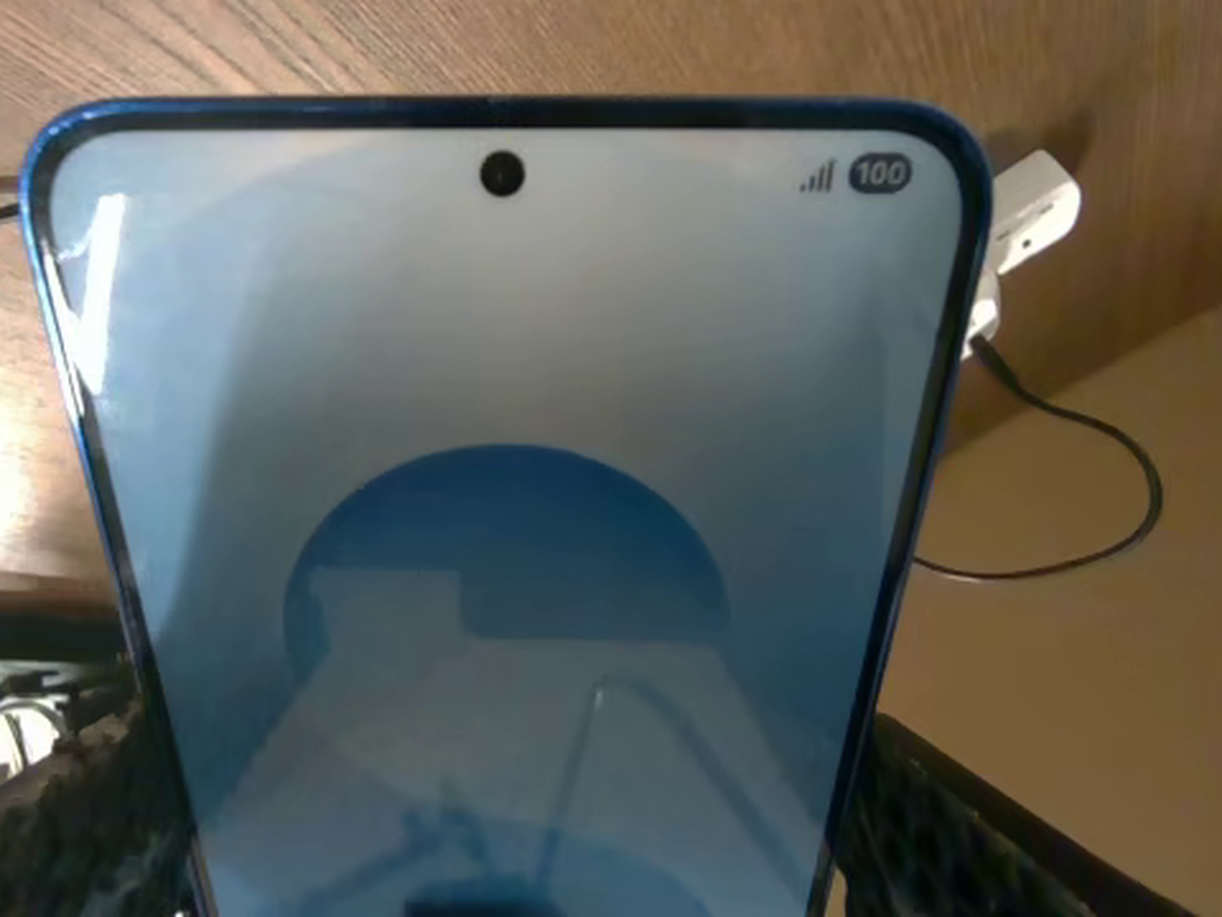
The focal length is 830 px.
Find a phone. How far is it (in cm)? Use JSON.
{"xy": [507, 352], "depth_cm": 6.7}
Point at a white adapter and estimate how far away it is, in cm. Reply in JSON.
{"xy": [1032, 189], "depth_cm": 41.0}
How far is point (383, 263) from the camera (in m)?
0.064
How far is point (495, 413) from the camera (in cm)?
6.9
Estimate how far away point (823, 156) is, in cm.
6.0
